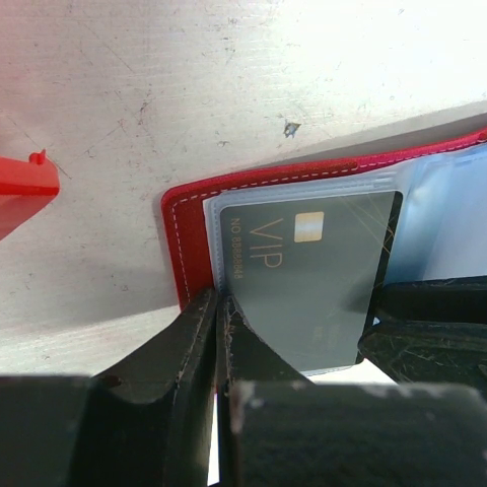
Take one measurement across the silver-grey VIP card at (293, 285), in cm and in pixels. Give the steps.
Physical size ≈ 5.7 cm
Edges: (229, 291), (382, 278)
Apparent size = √((382 - 229)² + (291 - 278)²) = 154 px
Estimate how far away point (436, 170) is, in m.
0.142
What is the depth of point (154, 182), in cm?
11.8
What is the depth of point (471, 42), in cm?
12.8
